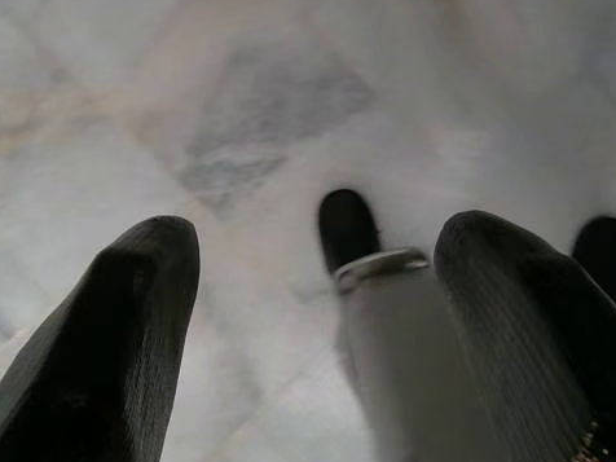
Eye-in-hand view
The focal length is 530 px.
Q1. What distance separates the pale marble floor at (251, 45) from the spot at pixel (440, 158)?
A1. around 263 mm

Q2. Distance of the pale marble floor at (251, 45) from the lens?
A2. around 621 mm

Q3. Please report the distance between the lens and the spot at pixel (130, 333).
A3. around 64 mm

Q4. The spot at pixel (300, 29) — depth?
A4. around 617 mm

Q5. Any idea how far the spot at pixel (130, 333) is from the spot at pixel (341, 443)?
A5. around 657 mm

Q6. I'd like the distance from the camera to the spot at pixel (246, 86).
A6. around 626 mm

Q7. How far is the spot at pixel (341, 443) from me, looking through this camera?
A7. around 668 mm

